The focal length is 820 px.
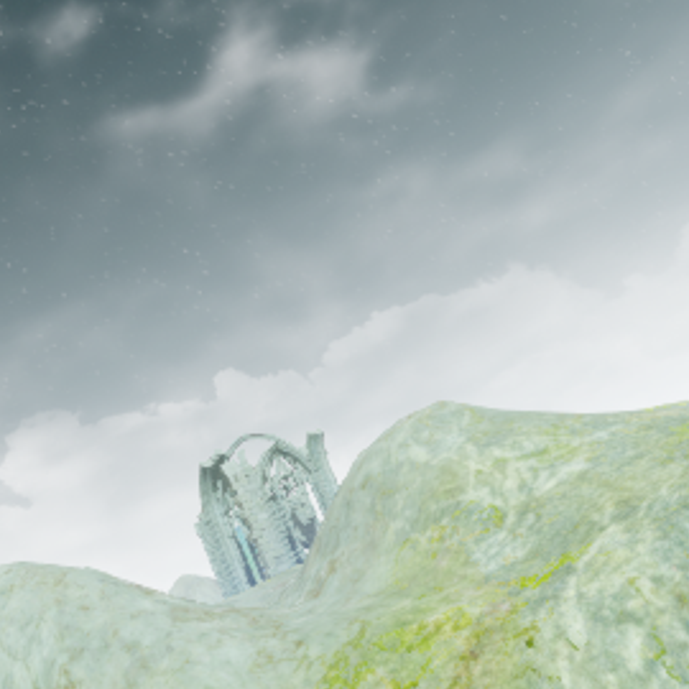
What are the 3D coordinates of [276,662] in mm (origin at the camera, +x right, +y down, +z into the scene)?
(-1344, 6555, 15863)

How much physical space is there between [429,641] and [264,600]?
16453 millimetres

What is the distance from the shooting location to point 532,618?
13.7 metres

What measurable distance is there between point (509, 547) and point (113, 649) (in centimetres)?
897

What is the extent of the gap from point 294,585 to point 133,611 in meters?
7.38

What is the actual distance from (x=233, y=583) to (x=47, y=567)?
1183 inches

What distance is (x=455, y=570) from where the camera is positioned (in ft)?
56.0

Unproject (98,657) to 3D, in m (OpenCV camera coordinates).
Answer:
(-5.63, 7.25, 17.21)

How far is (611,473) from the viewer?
1738 centimetres

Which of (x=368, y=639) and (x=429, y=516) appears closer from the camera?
(x=368, y=639)

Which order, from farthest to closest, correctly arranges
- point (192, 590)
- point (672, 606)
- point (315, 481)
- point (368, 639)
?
point (192, 590) > point (315, 481) > point (368, 639) > point (672, 606)

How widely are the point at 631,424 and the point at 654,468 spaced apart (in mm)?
2756

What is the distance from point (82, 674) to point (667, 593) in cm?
1188

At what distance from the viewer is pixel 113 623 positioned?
716 inches

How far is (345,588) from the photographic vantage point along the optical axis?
782 inches

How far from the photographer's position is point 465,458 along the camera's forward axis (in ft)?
67.2

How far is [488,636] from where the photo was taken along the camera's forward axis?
14.0 m

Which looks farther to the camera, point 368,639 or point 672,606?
point 368,639

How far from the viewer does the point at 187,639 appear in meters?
17.3

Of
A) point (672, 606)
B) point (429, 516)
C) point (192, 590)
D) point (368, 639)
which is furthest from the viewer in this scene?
point (192, 590)

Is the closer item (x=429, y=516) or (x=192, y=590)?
(x=429, y=516)

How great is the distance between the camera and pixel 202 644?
1699 cm

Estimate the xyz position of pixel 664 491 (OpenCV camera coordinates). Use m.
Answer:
(5.43, 2.79, 15.50)
